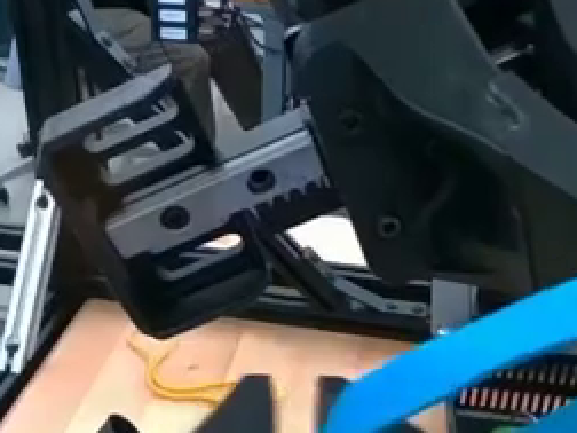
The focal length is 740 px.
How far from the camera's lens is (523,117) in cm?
11.9

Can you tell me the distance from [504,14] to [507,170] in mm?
50

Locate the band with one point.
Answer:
(568, 333)

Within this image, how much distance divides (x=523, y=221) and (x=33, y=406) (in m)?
0.469

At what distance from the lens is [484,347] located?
7.9 cm

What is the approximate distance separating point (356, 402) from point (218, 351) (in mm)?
499

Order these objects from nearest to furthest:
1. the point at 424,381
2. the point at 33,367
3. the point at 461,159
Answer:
the point at 424,381, the point at 461,159, the point at 33,367

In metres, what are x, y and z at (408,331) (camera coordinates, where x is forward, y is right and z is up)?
(0.594, 0.094, -0.092)

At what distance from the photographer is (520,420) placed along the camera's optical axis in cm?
51.2

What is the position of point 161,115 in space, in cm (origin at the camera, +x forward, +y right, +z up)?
(15.8, -2.7, 2.1)

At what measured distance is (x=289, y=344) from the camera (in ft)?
1.918

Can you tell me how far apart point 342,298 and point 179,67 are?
0.456 metres

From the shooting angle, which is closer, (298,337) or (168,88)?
(168,88)

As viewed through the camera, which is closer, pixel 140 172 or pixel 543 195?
pixel 543 195

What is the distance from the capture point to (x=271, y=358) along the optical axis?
56.9cm

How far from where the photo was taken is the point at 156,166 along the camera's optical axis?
6.35 inches

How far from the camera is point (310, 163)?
0.527ft

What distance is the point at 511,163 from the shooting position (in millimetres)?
116
